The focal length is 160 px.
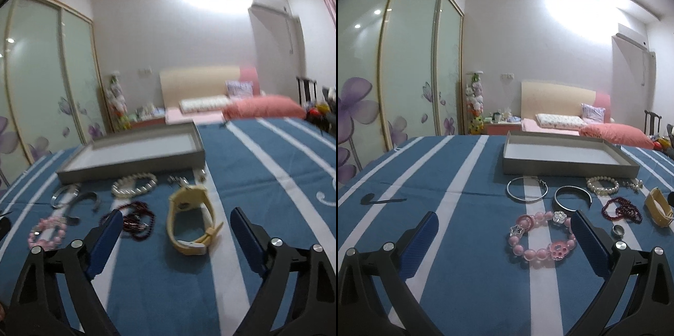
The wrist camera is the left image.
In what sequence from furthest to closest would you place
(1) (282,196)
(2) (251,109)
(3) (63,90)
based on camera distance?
(3) (63,90), (2) (251,109), (1) (282,196)

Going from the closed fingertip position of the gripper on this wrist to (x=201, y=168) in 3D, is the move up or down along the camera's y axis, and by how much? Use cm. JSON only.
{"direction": "up", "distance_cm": 3.6}

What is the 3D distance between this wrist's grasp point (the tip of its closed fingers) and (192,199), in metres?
0.062

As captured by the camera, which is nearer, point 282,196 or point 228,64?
point 282,196

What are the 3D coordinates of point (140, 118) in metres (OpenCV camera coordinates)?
(-0.376, -0.662, 2.044)

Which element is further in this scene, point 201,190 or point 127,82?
point 127,82

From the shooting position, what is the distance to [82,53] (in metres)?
1.431

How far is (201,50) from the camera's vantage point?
5.840ft

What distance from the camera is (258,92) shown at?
192.9 centimetres

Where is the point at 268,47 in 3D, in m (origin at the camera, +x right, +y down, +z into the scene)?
(1.577, -1.940, 1.612)

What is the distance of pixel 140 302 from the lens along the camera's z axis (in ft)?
0.340

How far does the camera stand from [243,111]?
3.471 ft

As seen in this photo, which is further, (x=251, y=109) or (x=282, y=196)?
(x=251, y=109)

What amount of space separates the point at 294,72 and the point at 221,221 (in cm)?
318.1

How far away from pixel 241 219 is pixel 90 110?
208.2 cm

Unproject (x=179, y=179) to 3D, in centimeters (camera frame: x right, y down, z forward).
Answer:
(1.8, 1.9, 25.4)

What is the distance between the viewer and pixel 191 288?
0.111m

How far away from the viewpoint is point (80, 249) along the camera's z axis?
6.4cm

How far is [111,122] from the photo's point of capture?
231.4 centimetres

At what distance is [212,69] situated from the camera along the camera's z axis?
186.9 cm

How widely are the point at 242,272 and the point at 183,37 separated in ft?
8.199

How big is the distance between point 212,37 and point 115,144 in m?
2.307

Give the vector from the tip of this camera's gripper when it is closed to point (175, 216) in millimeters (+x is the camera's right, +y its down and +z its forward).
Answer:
(0, 24, 63)

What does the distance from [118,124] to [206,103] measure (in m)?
1.283

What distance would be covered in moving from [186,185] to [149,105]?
2.140 m

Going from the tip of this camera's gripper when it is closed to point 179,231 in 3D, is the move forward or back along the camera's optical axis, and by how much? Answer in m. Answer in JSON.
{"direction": "forward", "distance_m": 0.042}

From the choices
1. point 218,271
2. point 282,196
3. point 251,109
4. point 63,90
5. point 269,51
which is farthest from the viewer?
point 269,51
